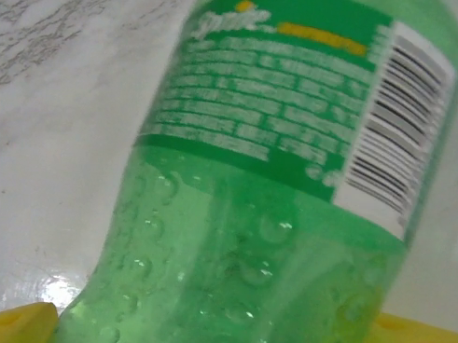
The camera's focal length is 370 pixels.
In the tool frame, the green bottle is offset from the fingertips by 12 mm right, 55 mm up and 7 mm back.
